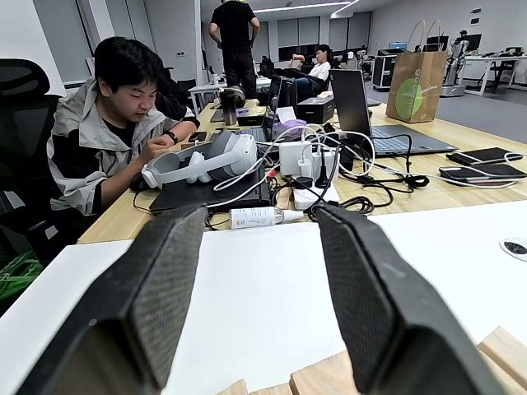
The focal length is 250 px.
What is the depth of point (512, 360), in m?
0.218
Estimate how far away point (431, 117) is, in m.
1.110
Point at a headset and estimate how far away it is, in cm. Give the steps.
Pixel: (220, 160)
Opposite edges: (148, 185), (255, 143)
Apparent size = √((255 - 148)² + (185 - 143)²) = 115 px
Physical size ≈ 27.9 cm
Distance from the camera = focal length · physical size / apparent size = 250 · 27.9 / 115 = 60.7 cm
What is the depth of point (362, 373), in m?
0.062
